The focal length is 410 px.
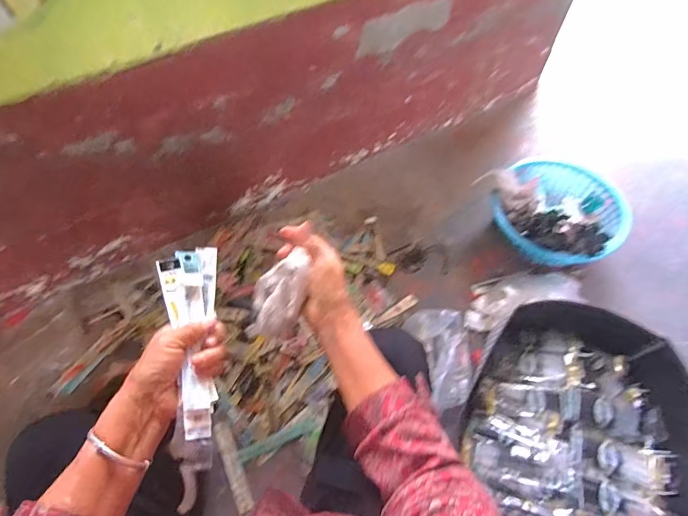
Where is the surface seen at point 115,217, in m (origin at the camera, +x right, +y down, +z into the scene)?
(-0.552, -0.097, 0.983)

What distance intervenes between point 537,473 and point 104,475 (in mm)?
705

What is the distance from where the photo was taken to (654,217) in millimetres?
1072

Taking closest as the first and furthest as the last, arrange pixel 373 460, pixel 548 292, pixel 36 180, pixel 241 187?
pixel 373 460, pixel 36 180, pixel 548 292, pixel 241 187

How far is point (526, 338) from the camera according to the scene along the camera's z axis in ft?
2.862

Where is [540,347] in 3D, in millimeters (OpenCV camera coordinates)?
(416, 189, 860)

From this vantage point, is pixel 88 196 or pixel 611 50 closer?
pixel 88 196

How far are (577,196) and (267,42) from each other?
89.9cm

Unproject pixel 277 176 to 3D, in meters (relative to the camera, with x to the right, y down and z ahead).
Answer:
(-0.187, -0.229, 1.137)

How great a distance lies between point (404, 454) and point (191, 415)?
0.673 ft

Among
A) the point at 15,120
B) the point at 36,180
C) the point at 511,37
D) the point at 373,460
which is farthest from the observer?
the point at 511,37

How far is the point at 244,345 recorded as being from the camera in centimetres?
92.4

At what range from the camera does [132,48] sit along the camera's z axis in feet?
2.396

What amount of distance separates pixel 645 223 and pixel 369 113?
0.792 metres

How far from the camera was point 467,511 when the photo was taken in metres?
0.301

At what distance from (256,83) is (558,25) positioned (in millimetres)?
996

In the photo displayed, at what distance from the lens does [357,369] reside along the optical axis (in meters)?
0.425

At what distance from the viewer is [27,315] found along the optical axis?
1017 millimetres

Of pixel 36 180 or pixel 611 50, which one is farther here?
pixel 611 50

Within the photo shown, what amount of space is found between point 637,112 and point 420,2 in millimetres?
1182

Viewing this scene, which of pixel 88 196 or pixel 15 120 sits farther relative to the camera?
pixel 88 196

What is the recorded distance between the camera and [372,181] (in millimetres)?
1252

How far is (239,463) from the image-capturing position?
2.682 ft
